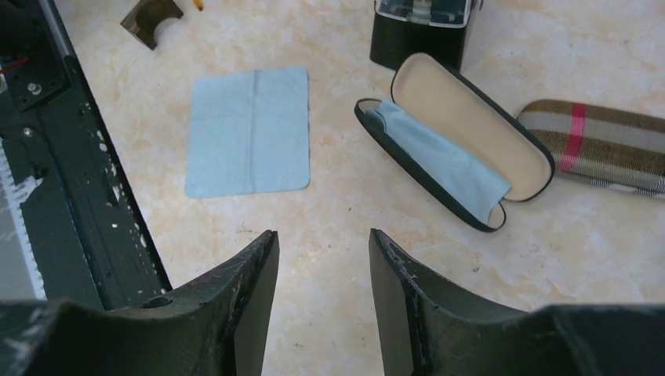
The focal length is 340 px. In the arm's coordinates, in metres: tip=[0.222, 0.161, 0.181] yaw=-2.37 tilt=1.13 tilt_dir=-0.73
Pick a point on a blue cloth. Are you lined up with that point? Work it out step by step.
Blue cloth: pixel (248, 154)
Where the gripper would land if lowered straight down: (351, 260)
Gap right in the picture ≈ -0.107 m
Gap up in the picture ≈ 0.108 m
Picture right, in the arm's axes = (cos(yaw), sin(yaw)) = (cos(-2.37), sin(-2.37)) = (-0.717, -0.697)
Picture up, in the arm's axes = (-sin(yaw), cos(yaw)) = (0.697, -0.717)
Move = gap right × picture right + gap up × picture up = -0.107 × (-0.717, -0.697) + 0.108 × (0.697, -0.717) = (0.152, -0.003) m
Goal = tip + move = (0.222, 0.161) + (0.152, -0.003) = (0.374, 0.158) m
Distance to move = √(0.152² + (-0.003)²) = 0.152 m
Lined up (within 0.02 m)? 0.152 ≥ 0.02, so no
